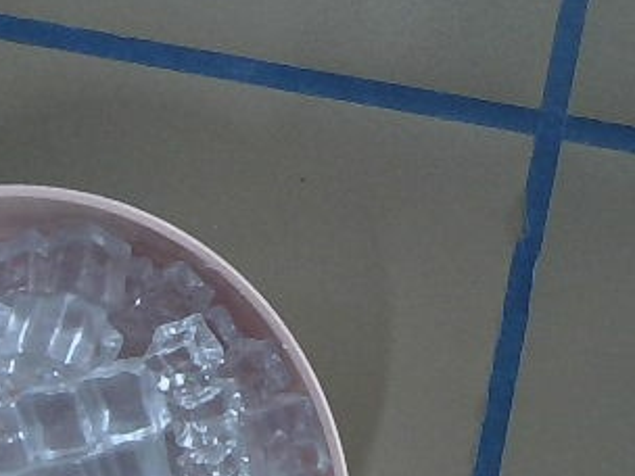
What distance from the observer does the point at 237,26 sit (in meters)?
0.379

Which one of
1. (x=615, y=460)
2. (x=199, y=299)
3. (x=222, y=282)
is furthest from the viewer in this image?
(x=615, y=460)

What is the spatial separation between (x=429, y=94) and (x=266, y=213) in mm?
78

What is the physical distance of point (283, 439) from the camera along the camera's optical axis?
1.005ft

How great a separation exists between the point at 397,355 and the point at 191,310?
0.086 meters

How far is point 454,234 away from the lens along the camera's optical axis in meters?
0.367

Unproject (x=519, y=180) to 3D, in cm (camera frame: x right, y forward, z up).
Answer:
(7.7, 36.5, 2.2)

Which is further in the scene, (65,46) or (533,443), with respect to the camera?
(65,46)

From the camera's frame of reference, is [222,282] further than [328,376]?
No

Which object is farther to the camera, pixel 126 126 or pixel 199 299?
pixel 126 126

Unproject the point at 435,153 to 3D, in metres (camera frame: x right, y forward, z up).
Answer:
(0.045, 0.369, 0.033)

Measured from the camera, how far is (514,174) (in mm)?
365

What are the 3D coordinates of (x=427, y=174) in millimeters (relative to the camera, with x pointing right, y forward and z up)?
(42, 369, 25)

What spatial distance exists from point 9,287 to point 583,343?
0.206m

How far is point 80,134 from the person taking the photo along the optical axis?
15.16 inches

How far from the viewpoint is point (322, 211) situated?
373 mm

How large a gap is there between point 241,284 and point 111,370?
0.065 metres

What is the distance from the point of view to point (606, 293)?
36.1cm

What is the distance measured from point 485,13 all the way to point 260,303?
0.526ft

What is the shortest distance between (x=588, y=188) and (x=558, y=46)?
5.6 cm

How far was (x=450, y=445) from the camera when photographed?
1.202 feet

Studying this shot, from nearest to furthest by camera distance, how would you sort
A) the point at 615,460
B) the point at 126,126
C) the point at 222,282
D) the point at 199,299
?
the point at 222,282 → the point at 199,299 → the point at 615,460 → the point at 126,126

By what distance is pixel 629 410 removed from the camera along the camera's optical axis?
1.178 ft
